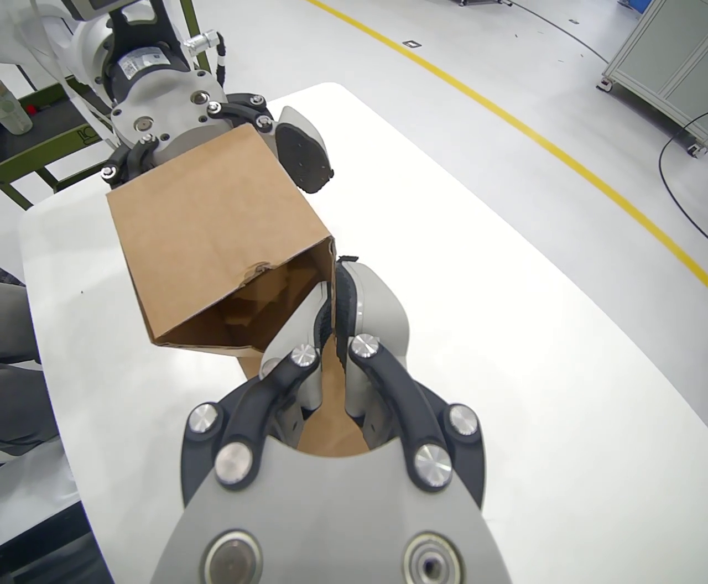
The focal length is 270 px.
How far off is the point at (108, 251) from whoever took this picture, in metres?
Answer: About 0.342m from the camera.
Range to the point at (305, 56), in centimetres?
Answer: Approximately 188.1cm.
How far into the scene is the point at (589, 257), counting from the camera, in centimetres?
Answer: Roughly 114.7cm.
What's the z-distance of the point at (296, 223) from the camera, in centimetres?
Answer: The point at (296, 223) sits about 10.7cm away.
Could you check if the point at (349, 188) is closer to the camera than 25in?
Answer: Yes.
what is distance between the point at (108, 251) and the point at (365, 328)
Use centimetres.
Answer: ~40.7cm
